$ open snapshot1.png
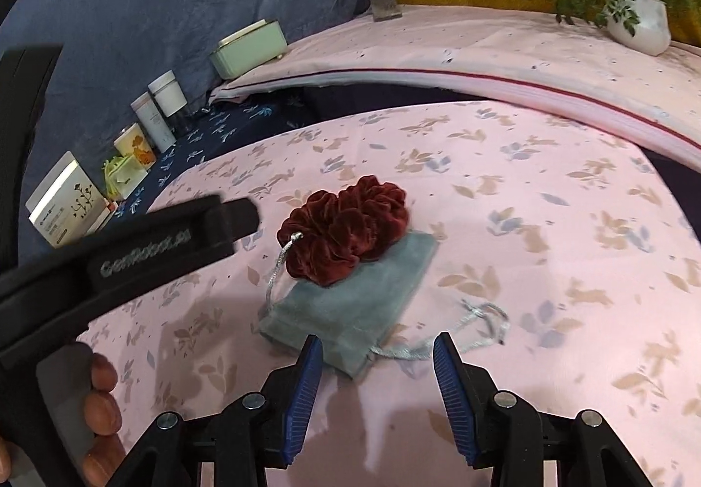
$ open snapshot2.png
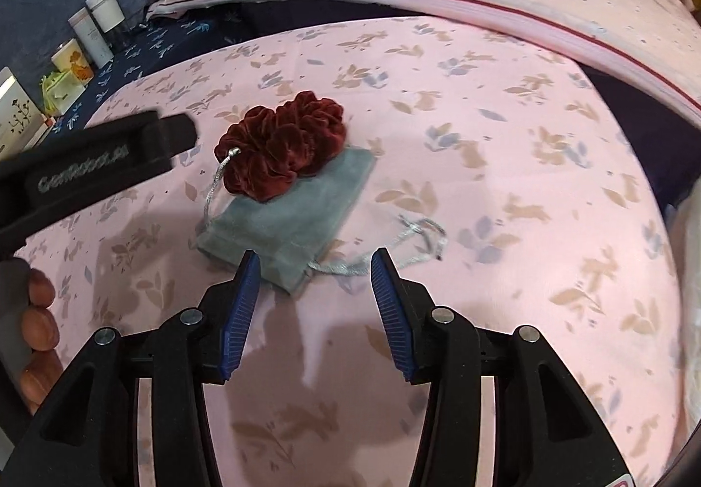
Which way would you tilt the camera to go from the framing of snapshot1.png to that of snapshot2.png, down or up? down
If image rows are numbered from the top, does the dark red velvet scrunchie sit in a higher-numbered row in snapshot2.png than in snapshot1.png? no
